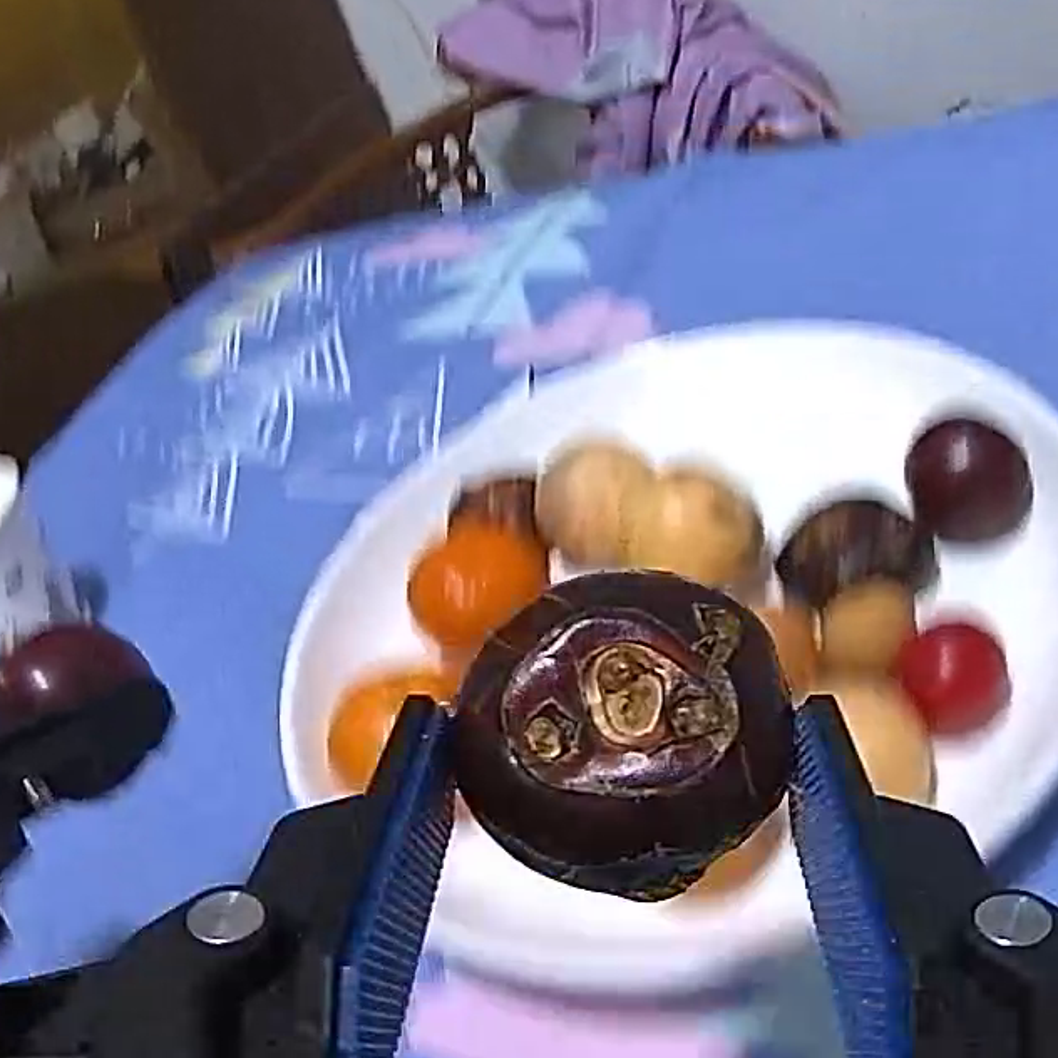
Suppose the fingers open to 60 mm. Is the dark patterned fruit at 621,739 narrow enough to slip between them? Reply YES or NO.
YES
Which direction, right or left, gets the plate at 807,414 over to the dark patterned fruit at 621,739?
left
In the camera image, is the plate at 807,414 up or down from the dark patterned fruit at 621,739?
up
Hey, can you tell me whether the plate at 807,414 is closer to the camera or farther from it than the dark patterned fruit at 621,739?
farther
